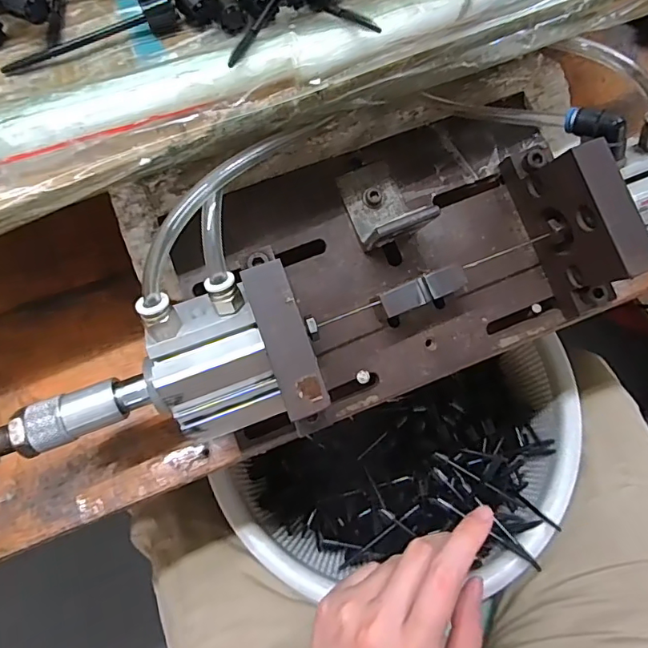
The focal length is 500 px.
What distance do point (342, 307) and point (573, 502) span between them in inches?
11.96

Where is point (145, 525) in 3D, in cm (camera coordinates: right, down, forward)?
(-18.2, 20.1, 54.3)

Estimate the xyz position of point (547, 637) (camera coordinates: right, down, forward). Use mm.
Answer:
(168, 231, 402)

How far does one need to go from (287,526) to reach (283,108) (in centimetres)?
41.2

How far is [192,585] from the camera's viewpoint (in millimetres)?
455

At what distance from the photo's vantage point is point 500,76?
32.5 centimetres

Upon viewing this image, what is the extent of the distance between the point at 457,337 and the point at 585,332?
907mm

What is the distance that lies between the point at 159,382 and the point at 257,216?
121 millimetres

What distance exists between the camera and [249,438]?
0.956 feet

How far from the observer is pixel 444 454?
471mm

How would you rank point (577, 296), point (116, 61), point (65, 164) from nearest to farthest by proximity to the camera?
point (65, 164) < point (116, 61) < point (577, 296)

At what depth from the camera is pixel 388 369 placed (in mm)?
297

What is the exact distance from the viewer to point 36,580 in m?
0.940

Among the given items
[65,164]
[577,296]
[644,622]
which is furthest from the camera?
[644,622]

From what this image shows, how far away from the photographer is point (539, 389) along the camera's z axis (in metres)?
0.524

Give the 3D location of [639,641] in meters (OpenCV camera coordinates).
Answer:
(0.226, 0.223, 0.382)

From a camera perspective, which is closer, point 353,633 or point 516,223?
point 353,633

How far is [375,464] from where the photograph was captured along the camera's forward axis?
1.589 ft

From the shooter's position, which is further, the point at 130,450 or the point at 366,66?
the point at 130,450

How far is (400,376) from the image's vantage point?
0.978 ft

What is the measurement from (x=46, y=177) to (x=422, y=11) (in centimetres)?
18.5

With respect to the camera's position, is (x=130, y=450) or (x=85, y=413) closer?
(x=85, y=413)

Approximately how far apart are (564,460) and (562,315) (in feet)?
0.732
